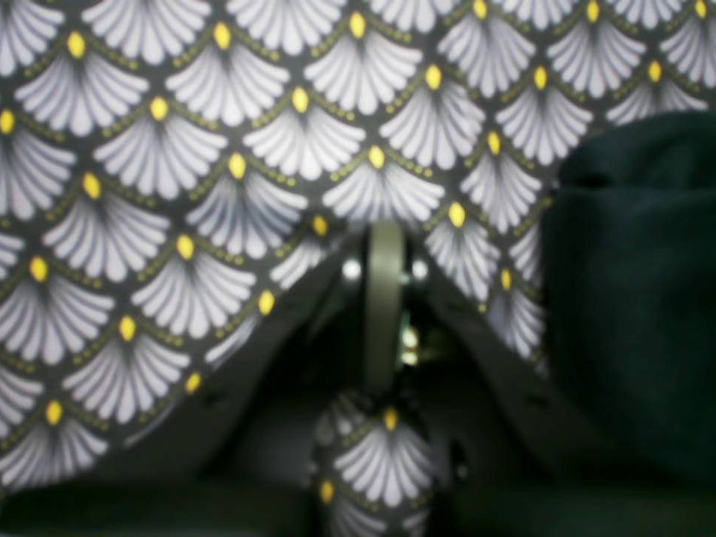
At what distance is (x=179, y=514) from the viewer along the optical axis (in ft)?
0.129

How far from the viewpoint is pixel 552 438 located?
59 mm

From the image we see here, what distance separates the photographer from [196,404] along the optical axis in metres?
0.064

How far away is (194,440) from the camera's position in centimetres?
5.7

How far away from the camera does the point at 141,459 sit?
5.4 centimetres
